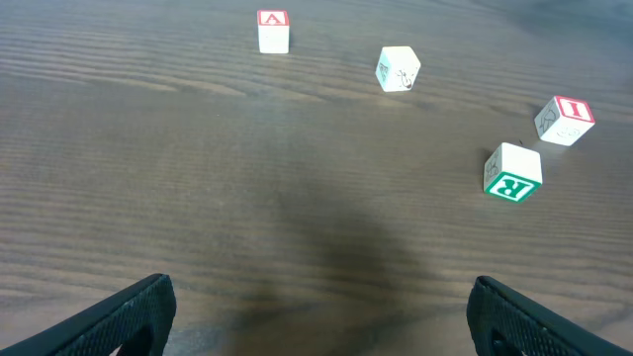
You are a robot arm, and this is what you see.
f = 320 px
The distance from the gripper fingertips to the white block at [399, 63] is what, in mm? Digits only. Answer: 256
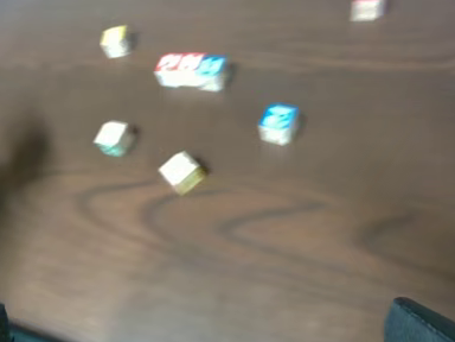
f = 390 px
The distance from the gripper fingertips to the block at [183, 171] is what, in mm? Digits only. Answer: 342
